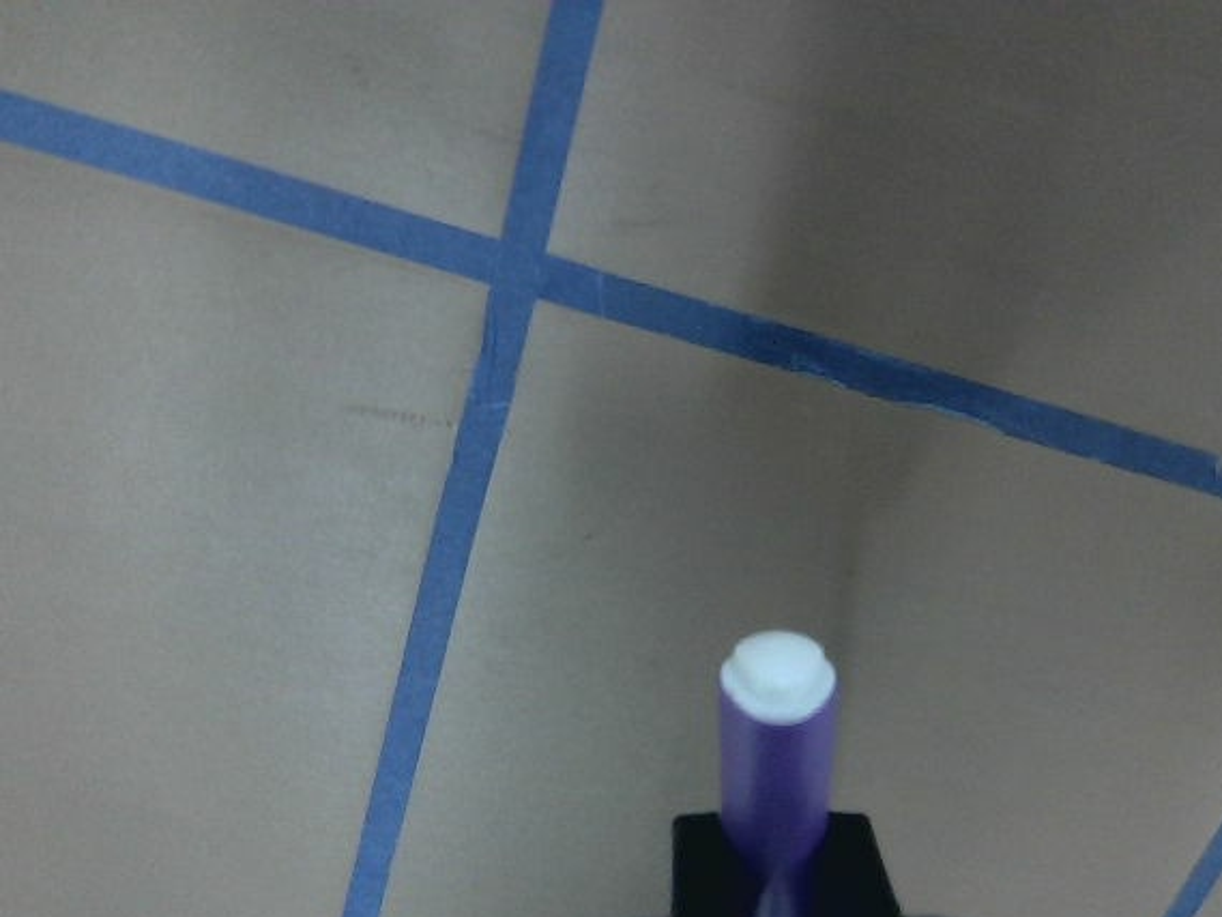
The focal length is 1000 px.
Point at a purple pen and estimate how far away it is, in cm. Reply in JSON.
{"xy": [776, 675], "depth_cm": 13.1}
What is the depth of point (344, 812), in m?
0.272
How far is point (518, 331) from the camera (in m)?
0.224
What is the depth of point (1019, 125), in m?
0.213
